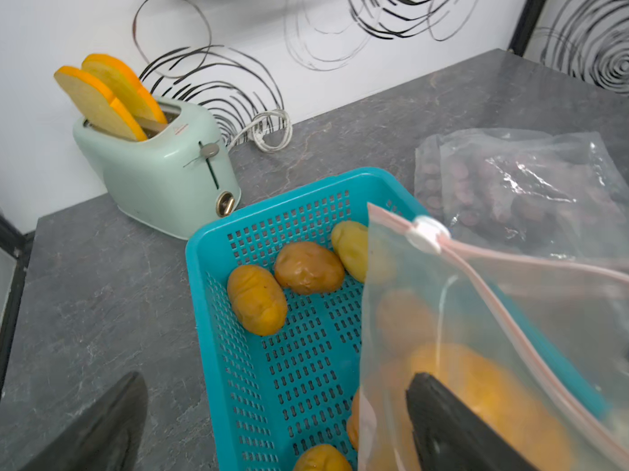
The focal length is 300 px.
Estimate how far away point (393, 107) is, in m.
0.66
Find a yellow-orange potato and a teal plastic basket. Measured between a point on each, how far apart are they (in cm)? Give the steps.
Yellow-orange potato: at (309, 270), depth ≈ 36.1 cm
Teal plastic basket: at (282, 382), depth ≈ 34.4 cm
Difference across the image ≈ 12.2 cm
Depth difference = 36.1 - 34.4 = 1.7 cm
Total distance = √(difference across the image² + depth difference²) = √(12.2² + 1.7²) = 12.3 cm
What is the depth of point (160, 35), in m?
0.50
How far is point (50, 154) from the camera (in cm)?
54.0
